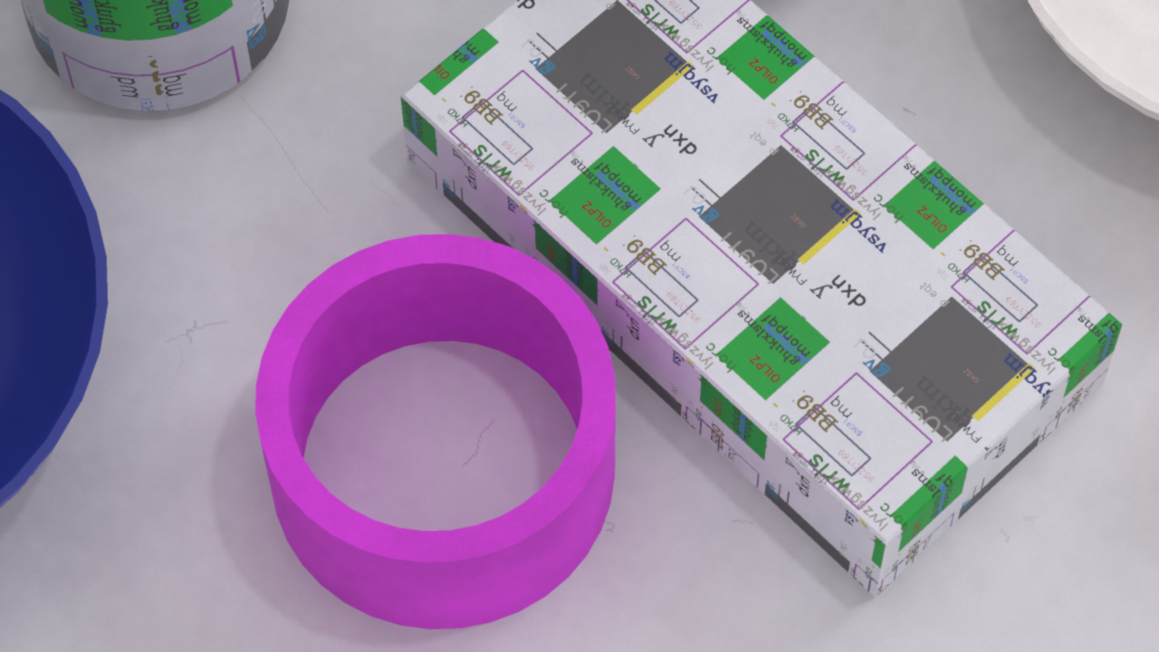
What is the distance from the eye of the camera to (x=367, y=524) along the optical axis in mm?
869

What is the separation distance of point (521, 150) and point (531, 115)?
0.037 feet

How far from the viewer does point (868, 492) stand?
882mm

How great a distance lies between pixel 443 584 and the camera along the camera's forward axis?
2.882 ft

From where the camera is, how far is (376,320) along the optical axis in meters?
0.92

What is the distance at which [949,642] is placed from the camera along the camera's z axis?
0.91 metres

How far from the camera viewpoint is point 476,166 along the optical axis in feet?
3.03

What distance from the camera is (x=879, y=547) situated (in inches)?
34.68

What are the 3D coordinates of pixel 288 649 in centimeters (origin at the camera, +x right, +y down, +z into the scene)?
(-7.7, 8.6, 90.5)

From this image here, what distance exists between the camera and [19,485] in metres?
0.88

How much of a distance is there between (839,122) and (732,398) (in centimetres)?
8.8

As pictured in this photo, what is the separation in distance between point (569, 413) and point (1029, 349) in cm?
12.7

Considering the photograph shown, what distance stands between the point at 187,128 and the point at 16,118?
0.208 feet

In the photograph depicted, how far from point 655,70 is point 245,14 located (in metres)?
0.12

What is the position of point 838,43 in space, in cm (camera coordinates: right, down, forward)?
(7.4, -8.1, 98.4)

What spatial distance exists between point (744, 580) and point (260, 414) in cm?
13.8

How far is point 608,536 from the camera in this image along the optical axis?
0.92 m

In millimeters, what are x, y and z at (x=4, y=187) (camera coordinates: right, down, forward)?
(-157, -38, 939)
